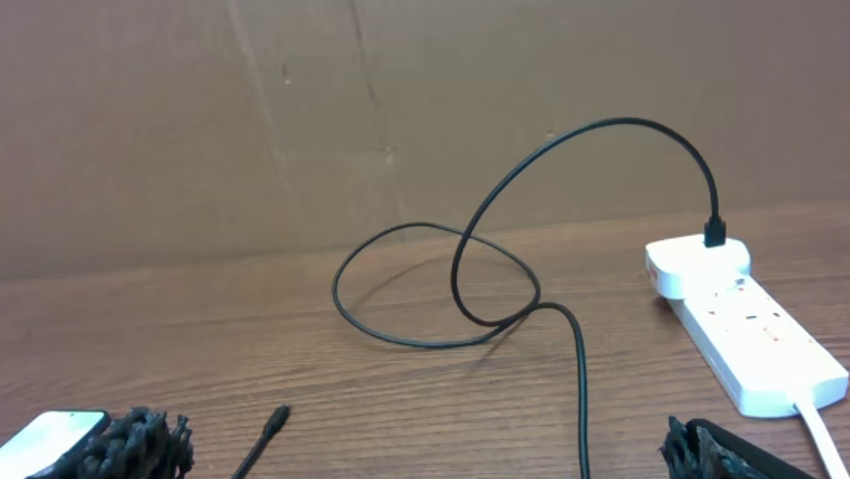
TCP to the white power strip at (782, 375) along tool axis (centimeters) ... 17.5
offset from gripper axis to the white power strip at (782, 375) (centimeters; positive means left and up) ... [-20.9, -11.9]
